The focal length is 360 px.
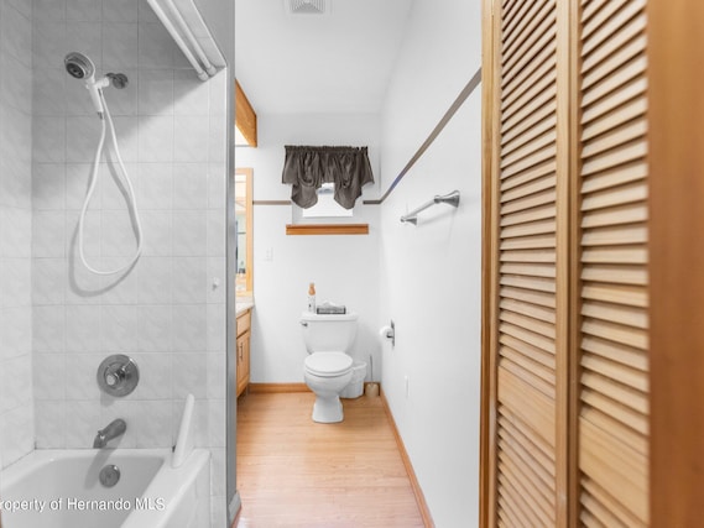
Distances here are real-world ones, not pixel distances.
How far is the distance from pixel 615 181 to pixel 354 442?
91.5 inches

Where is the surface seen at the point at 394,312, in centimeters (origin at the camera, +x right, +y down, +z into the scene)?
(31, 36, 267)

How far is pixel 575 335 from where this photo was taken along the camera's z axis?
1.67ft

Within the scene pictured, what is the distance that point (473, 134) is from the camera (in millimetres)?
1080

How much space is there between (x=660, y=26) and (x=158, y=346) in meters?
1.68

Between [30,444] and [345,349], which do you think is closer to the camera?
[30,444]

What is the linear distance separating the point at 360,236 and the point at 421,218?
1.56m

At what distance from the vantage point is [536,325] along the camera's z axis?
2.08 feet

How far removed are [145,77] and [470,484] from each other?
6.33 feet

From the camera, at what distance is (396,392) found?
98.0 inches

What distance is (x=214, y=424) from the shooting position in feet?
4.89

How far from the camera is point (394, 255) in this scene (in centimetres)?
260

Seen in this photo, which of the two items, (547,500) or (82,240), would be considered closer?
(547,500)

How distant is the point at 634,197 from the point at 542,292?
0.24 meters

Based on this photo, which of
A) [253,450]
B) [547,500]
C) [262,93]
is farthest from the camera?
[262,93]

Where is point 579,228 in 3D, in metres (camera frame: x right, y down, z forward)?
(0.31, -0.05, 0.51)

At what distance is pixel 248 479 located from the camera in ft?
6.42

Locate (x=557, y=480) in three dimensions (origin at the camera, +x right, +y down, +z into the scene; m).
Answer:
(0.30, 0.32, 0.54)

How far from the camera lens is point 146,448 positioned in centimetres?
145

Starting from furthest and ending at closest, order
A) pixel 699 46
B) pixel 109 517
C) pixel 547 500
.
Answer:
1. pixel 109 517
2. pixel 547 500
3. pixel 699 46

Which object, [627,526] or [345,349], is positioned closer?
[627,526]

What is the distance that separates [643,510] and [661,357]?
169 millimetres

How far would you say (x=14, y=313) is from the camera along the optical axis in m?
1.36
